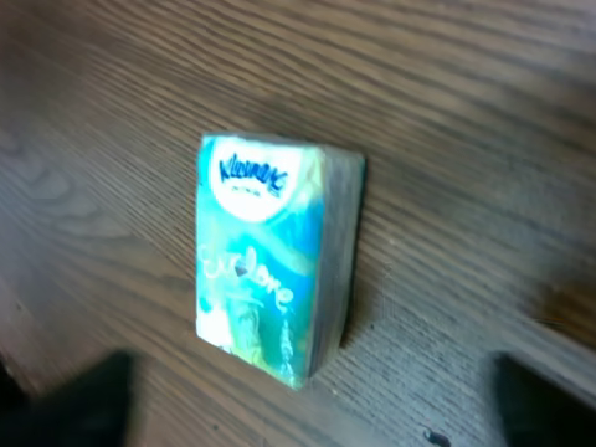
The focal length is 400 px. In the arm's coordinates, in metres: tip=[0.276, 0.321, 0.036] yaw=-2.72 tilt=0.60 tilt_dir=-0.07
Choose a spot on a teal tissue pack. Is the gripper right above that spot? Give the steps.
Teal tissue pack: pixel (279, 185)
Spot straight below the gripper: (393, 308)
Gap right in the picture ≈ -0.025 m
Gap up in the picture ≈ 0.041 m
Picture right, in the arm's axes = (cos(yaw), sin(yaw)) = (cos(-2.72), sin(-2.72)) = (-0.912, -0.409)
Picture up, in the arm's axes = (-sin(yaw), cos(yaw)) = (0.409, -0.912)
Move = gap right × picture right + gap up × picture up = -0.025 × (-0.912, -0.409) + 0.041 × (0.409, -0.912) = (0.040, -0.027) m
Goal = tip + move = (0.276, 0.321) + (0.040, -0.027) = (0.316, 0.294) m
Distance to move = √(0.040² + (-0.027)²) = 0.048 m
Lined up (within 0.02 m)? 0.048 ≥ 0.02, so no
